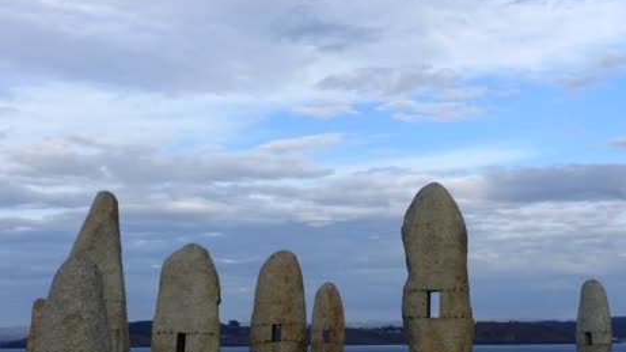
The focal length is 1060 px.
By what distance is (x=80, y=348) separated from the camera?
61.6 feet

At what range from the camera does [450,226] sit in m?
27.8

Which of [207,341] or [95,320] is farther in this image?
[207,341]

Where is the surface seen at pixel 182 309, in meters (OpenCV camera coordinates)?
(-3.13, 3.19, 25.30)

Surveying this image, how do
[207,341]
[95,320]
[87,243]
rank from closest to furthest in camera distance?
[95,320] → [207,341] → [87,243]

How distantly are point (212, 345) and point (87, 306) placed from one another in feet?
22.3

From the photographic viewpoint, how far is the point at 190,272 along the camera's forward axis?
2552cm

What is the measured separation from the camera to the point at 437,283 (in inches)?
1082

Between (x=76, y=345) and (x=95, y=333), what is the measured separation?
41 cm

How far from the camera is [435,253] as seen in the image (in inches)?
1092

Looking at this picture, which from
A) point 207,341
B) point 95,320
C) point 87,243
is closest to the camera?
point 95,320

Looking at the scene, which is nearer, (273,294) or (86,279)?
(86,279)

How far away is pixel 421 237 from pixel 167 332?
284 inches

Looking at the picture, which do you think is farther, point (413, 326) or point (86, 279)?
point (413, 326)

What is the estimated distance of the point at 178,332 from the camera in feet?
82.7

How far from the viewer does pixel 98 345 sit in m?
19.0

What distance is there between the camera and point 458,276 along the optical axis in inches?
1086

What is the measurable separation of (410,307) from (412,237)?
6.14 feet

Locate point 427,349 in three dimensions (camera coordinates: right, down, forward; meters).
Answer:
(2.95, 4.49, 27.31)

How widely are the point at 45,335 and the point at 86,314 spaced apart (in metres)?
0.80

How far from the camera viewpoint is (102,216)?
31327mm

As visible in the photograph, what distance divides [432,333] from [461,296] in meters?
1.23

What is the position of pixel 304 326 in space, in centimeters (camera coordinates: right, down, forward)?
(-24, 451, 3160)
